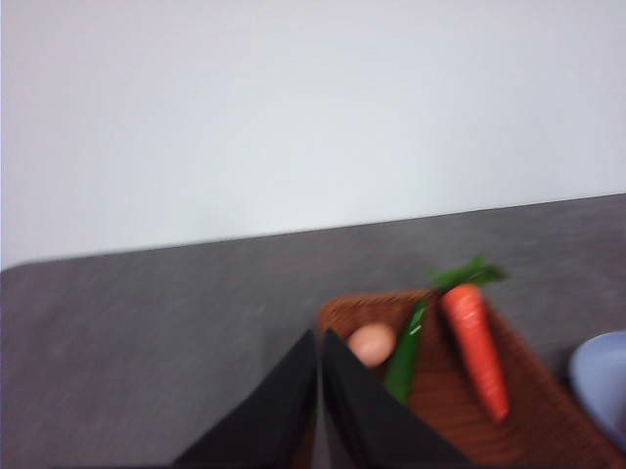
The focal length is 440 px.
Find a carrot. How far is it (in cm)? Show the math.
Location: (476, 347)
Edges: (456, 286), (506, 416)
Span in the image = sqrt((506 - 456)^2 + (416 - 286)^2) = 139 px
Real span ≈ 13.7 cm
Distance = focal length * real span / span in the image = 440 * 13.7 / 139 = 43.4 cm
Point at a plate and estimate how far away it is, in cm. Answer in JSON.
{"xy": [602, 382], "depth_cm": 47.6}
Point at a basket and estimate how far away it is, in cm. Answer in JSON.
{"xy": [528, 430], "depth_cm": 40.6}
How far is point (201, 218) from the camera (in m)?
0.755
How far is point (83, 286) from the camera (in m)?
0.659
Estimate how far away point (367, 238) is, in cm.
78.4
